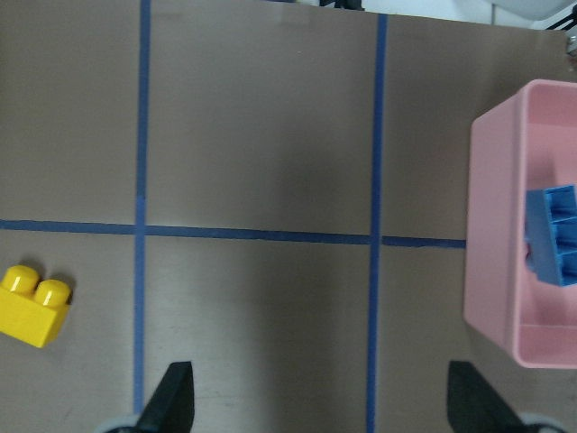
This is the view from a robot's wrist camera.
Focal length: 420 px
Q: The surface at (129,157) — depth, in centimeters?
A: The camera sees the surface at (129,157) at a depth of 41.8 centimeters.
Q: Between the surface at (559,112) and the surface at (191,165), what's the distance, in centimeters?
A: Between the surface at (559,112) and the surface at (191,165), the distance is 36.8 centimeters.
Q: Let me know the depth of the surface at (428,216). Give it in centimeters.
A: In camera coordinates, the surface at (428,216) has a depth of 44.5 centimeters.
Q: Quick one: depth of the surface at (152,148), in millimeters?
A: Relative to the camera, the surface at (152,148) sits at a depth of 420 millimeters.
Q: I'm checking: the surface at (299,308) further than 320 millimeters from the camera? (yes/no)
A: yes
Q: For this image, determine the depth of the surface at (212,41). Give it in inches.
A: The z-distance from the camera to the surface at (212,41) is 16.7 inches.
